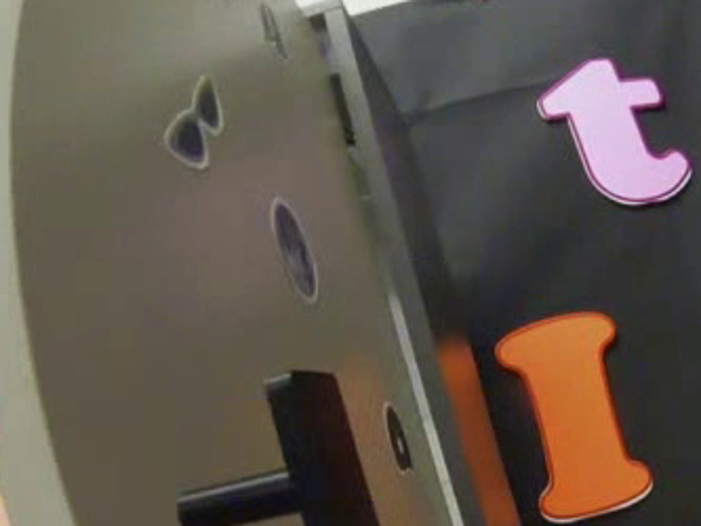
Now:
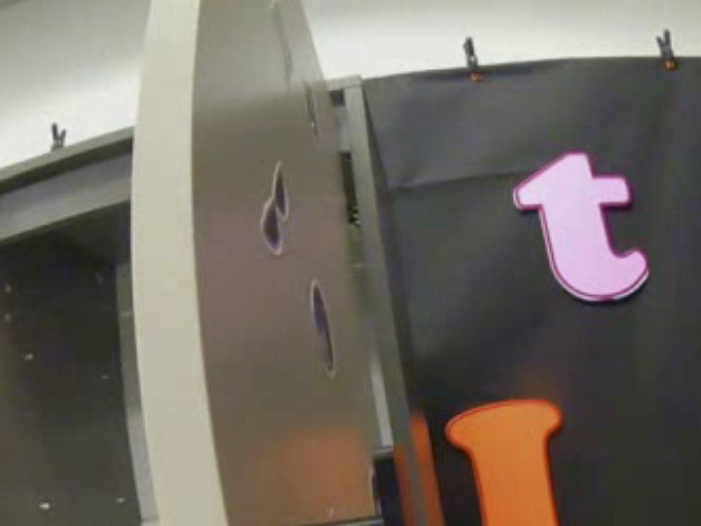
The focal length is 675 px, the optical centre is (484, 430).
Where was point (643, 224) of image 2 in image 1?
[679, 124]
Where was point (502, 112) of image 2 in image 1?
[514, 27]
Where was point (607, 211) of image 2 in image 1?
[639, 114]
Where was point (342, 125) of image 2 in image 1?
[327, 49]
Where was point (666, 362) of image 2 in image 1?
out of view
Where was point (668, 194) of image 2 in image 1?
out of view
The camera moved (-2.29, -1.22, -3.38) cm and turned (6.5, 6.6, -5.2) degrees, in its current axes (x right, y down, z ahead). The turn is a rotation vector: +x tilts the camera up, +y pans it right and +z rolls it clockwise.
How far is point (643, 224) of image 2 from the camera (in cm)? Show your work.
Same point in image 1: (679, 124)
Lens distortion: too large to triangulate
Estimated depth ≈ 79.7 cm
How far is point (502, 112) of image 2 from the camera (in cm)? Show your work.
Same point in image 1: (514, 27)
Lens distortion: too large to triangulate
Estimated depth ≈ 78.9 cm
